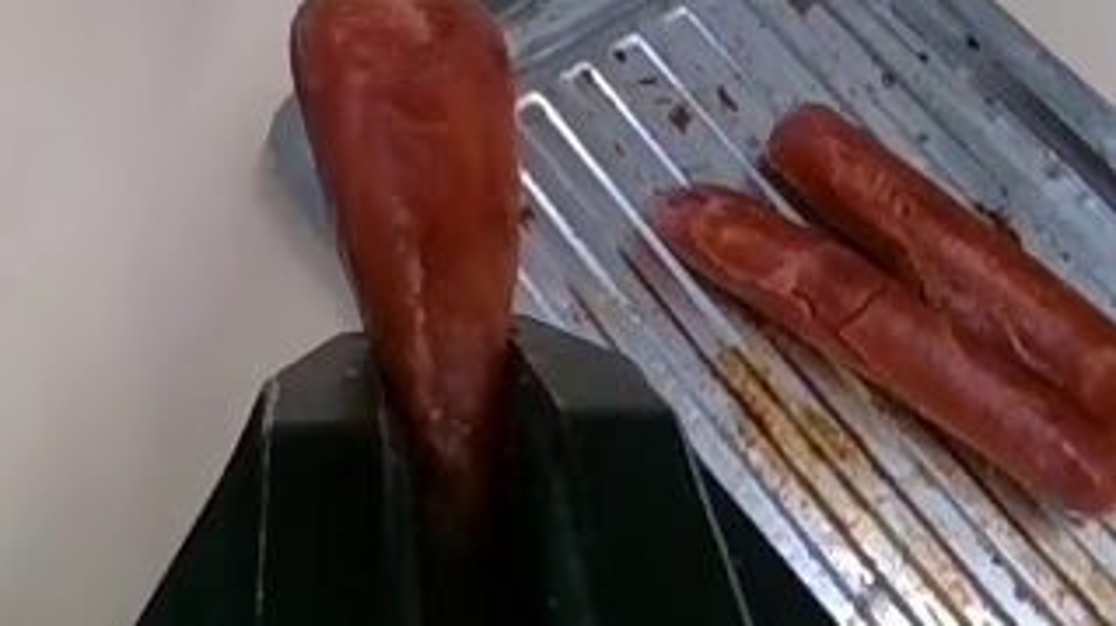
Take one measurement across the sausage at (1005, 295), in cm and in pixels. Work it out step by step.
Physical span ≈ 1.7 cm
Opposite edges: (972, 337), (1033, 260)
Apparent span = √((1033 - 972)² + (337 - 260)²) = 98 px
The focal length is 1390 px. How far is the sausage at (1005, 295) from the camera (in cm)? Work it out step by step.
Distance from the camera = focal length · physical span / apparent span = 1390 · 1.7 / 98 = 24.1 cm
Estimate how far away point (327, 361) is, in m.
0.091
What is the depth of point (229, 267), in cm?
26.4
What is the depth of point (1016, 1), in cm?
27.9
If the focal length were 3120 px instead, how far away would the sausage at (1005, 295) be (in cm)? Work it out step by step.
Distance from the camera = focal length · physical span / apparent span = 3120 · 1.7 / 98 = 54.1 cm
